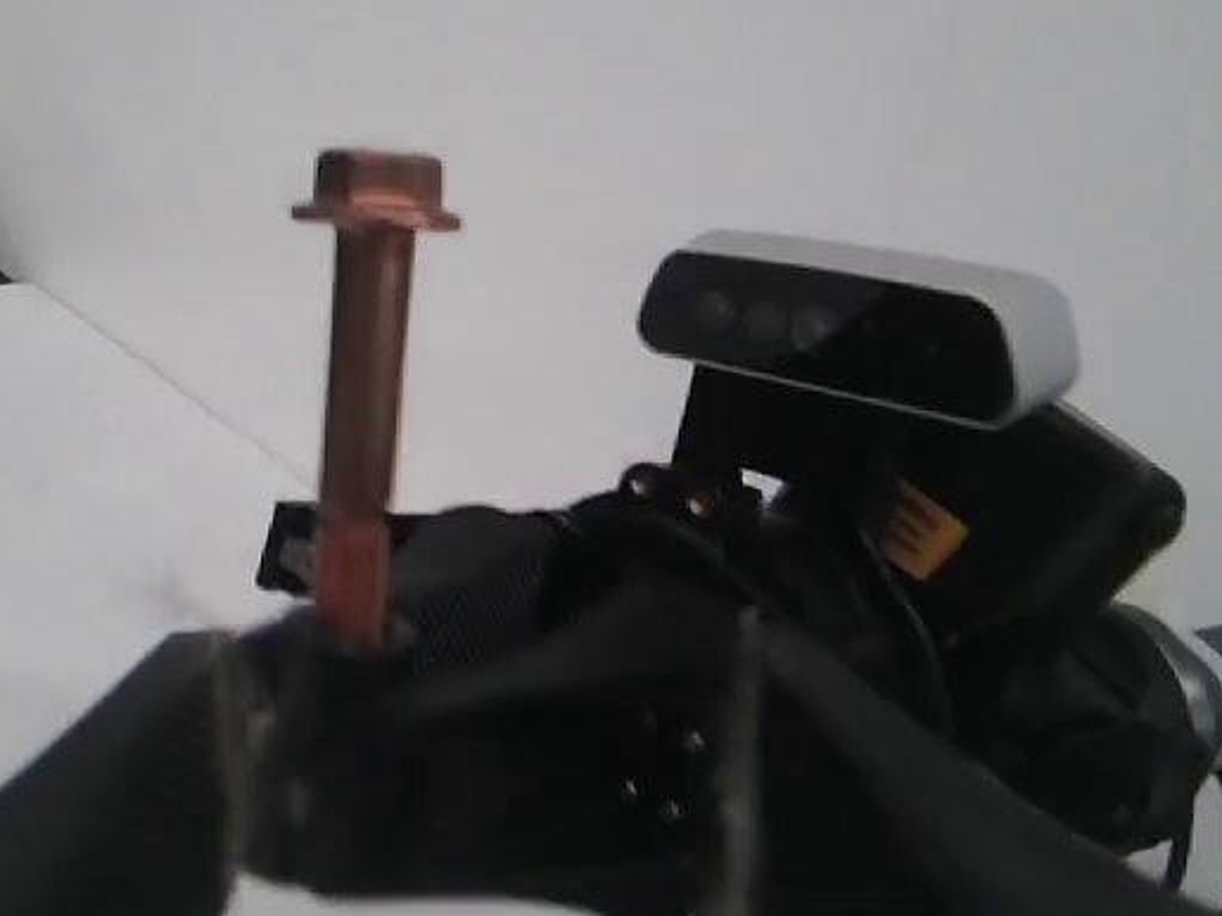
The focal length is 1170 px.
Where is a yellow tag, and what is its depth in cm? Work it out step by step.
Position in the image: (924, 535)
Endpoints: (890, 515), (948, 557)
Apparent size = √((948 - 890)² + (557 - 515)²) = 72 px
True size ≈ 1.5 cm
Distance from the camera = focal length × true size / apparent size = 1170 × 1.5 / 72 = 24.4 cm
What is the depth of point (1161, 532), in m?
0.236
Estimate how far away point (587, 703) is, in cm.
18.0
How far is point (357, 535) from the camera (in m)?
0.169
